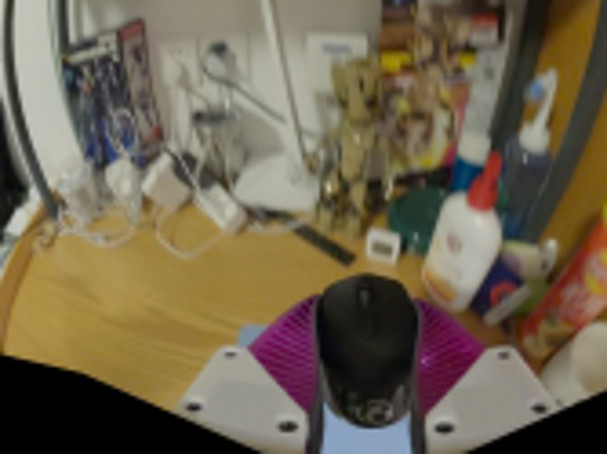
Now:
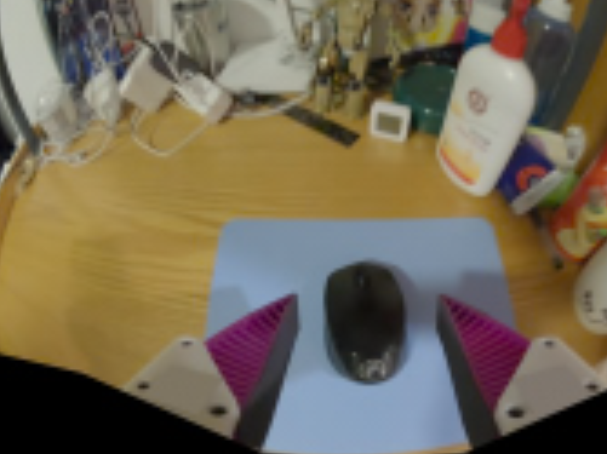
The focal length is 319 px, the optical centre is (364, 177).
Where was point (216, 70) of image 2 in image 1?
[231, 180]
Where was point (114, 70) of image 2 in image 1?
[135, 162]
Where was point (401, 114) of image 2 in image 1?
[393, 241]
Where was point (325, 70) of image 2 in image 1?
[329, 197]
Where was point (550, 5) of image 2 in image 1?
[530, 135]
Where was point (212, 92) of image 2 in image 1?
[230, 208]
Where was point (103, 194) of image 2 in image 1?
[128, 281]
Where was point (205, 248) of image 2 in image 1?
[225, 346]
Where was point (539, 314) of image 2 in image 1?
hidden
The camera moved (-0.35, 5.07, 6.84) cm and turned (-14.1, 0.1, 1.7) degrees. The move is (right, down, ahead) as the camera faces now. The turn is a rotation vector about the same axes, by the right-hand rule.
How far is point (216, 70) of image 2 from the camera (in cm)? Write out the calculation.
Match in image 1: (231, 180)
Lens distortion: too large to triangulate
Depth ≈ 42.7 cm
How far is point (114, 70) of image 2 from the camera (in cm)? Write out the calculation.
Match in image 1: (135, 162)
Lens distortion: too large to triangulate
Depth ≈ 39.4 cm
